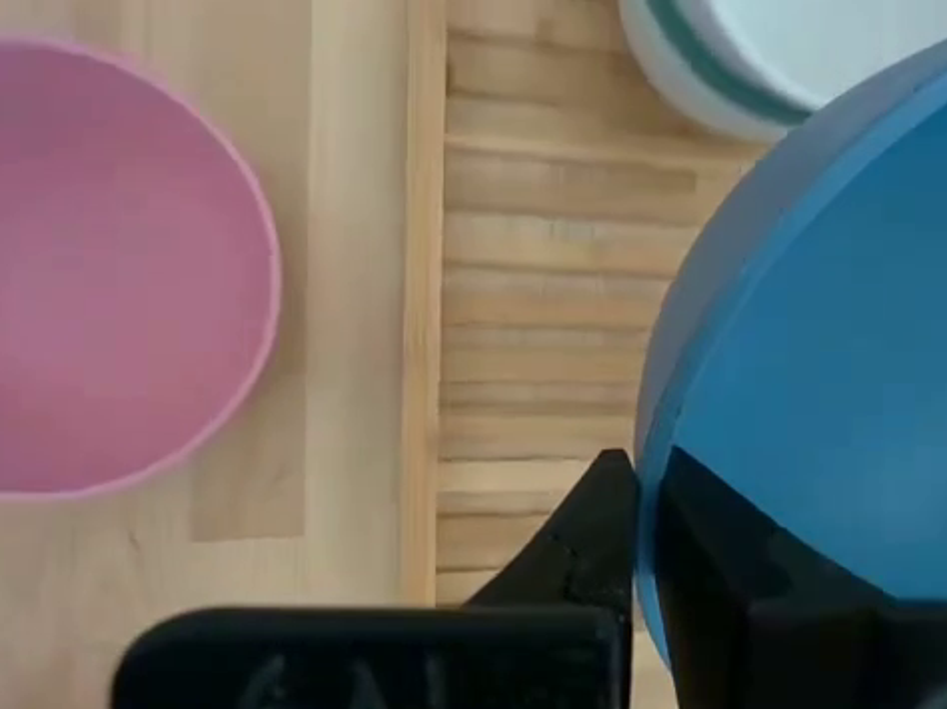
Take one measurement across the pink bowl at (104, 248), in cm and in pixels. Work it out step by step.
Real size: about 14.7 cm
Edges: (101, 58), (101, 490)
Apparent size = 490 - 58 = 432 px
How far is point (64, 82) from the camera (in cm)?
22.3
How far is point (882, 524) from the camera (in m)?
0.144
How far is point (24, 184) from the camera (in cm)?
25.1
